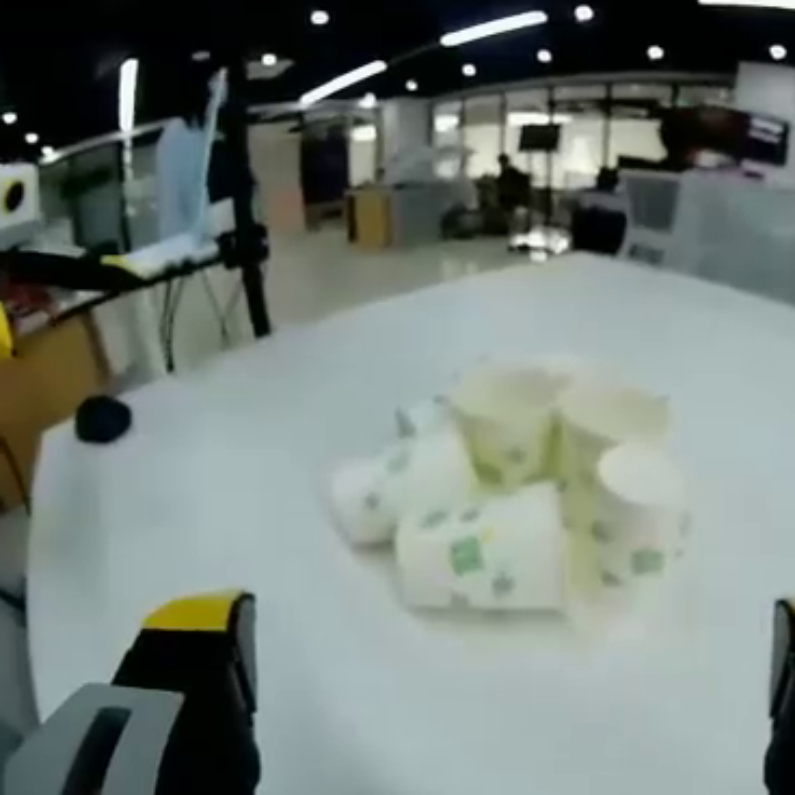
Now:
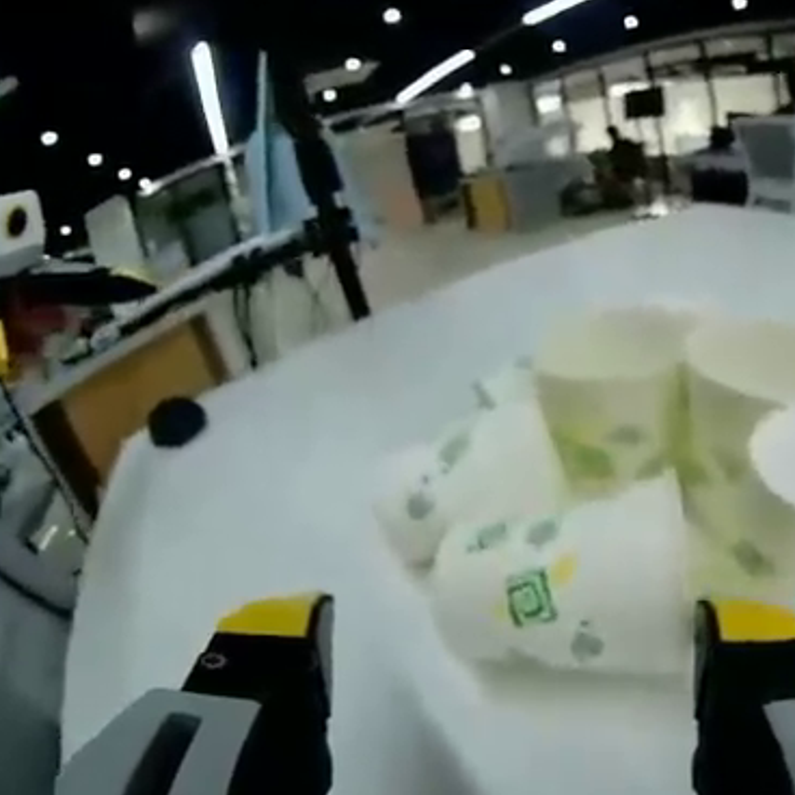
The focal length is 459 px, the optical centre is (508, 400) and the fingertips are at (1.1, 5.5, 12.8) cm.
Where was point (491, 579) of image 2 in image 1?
[439, 545]
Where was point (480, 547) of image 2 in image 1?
[429, 525]
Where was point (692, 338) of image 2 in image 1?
[563, 394]
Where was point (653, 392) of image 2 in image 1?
[535, 426]
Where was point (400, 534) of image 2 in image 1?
[355, 522]
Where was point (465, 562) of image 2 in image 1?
[419, 536]
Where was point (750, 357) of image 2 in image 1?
[602, 410]
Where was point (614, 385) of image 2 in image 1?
[508, 421]
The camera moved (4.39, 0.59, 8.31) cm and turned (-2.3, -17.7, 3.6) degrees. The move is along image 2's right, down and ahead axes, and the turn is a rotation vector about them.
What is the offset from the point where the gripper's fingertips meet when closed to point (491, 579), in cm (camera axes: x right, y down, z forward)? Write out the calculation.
Match in image 1: (439, 545)
Lens distortion: small
Without the rotation = (439, 545) rotated by (2.3, 17.7, -3.6) degrees = (591, 525)
Disparity in x = 591 − 491 = 100 px
Pixels from centre = 591 − 508 = 83 px
Depth = (focal length × move right − pixels from centre × move ahead) ÷ disparity = (459 × 4.39 − 83 × 8.31) ÷ 100 = (2015.01 − 689.73) ÷ 100 = 1325.28 ÷ 100 = 13.3 cm
Right of the camera ≈ -0.5 cm
Down from the camera ≈ 5.5 cm
Offset = (right, down, depth) − fingertips = (-0.5, 5.5, 13.3) − (1.1, 5.5, 12.8) = (-1.6, 0.0, 0.5) cm
Between the fingers? maybe
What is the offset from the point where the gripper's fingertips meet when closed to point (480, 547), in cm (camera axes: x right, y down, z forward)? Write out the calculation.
Match in image 1: (429, 525)
Lens distortion: small
Without the rotation = (429, 525) rotated by (2.3, 17.7, -3.6) degrees = (579, 505)
Disparity in x = 579 − 480 = 99 px
Pixels from centre = 579 − 508 = 71 px
Depth = (focal length × move right − pixels from centre × move ahead) ÷ disparity = (459 × 4.39 − 71 × 8.31) ÷ 99 = (2015.01 − 590.01) ÷ 99 = 1425 ÷ 99 = 14.4 cm
Right of the camera ≈ -0.9 cm
Down from the camera ≈ 4.8 cm
Offset = (right, down, depth) − fingertips = (-0.9, 4.8, 14.4) − (1.1, 5.5, 12.8) = (-2.0, -0.7, 1.6) cm
Between the fingers? no
